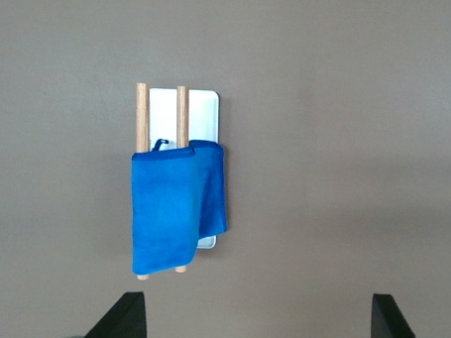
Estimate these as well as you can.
<question>How far across, left or right, is the cloth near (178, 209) from the jaws?</question>
<answer>Left: 120 millimetres</answer>
<question>How far does the arm still need to advance before the fingertips are even with the cloth?</question>
<answer>316 millimetres</answer>
